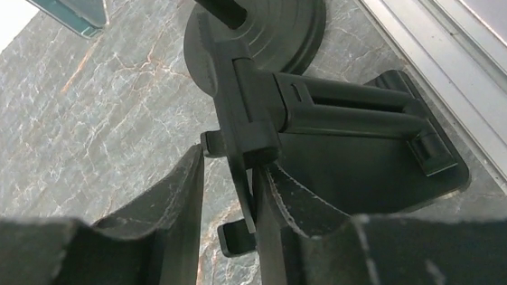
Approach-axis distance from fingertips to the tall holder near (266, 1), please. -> about 127 mm
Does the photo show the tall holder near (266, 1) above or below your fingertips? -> above
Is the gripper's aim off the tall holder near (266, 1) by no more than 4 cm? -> yes
